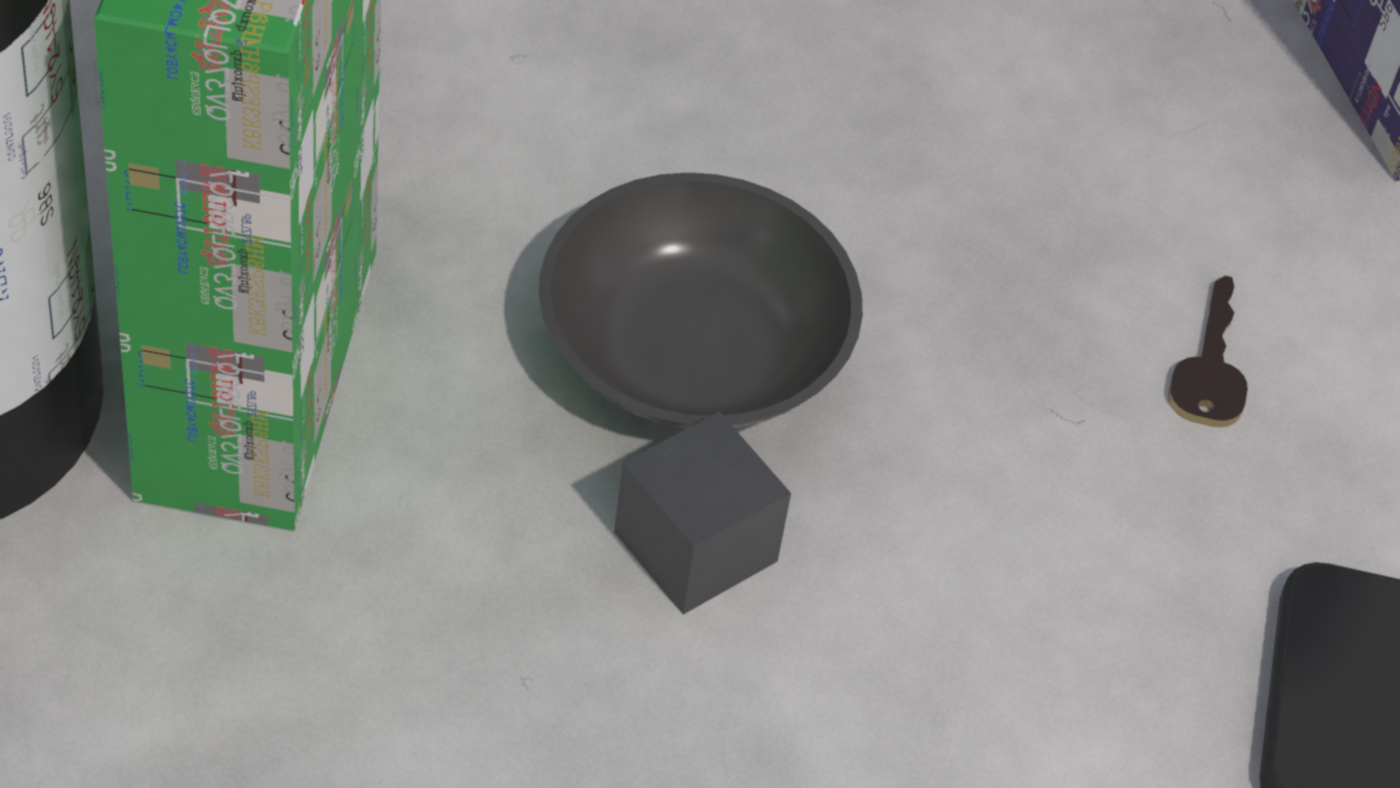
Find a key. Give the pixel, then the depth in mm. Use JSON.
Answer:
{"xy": [1211, 371], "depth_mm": 840}

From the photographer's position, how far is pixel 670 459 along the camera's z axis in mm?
774

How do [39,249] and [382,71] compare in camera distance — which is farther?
[382,71]

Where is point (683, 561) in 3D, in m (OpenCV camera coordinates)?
(-0.004, 0.040, 0.768)

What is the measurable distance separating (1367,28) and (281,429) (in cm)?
33.3

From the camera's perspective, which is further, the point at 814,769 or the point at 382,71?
the point at 382,71

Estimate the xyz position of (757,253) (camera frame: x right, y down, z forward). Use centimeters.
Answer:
(1.5, -3.7, 84.2)

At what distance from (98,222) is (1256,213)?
31.2cm

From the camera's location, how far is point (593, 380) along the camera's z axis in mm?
796

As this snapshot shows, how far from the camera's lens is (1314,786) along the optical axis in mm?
759

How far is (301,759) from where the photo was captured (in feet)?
2.453

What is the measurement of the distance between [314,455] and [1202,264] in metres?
0.247

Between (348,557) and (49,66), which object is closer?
(49,66)

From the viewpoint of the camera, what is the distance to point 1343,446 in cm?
83.3

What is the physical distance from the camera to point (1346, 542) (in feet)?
2.670

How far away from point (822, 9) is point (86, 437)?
0.251m

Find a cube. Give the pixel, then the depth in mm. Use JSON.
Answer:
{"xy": [701, 512], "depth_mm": 765}

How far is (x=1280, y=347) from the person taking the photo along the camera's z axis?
851mm

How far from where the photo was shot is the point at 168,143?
67.9 centimetres
